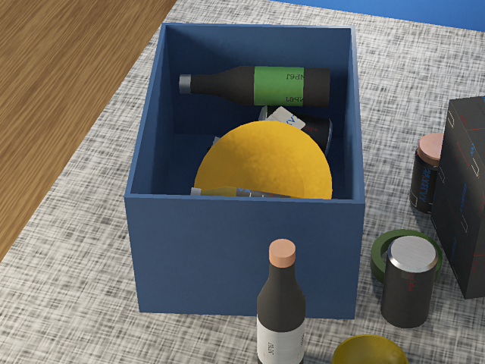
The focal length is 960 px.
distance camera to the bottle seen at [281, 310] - 1.14 m
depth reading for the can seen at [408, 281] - 1.24 m
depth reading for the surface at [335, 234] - 1.22 m
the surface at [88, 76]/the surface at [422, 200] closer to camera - the surface at [422, 200]
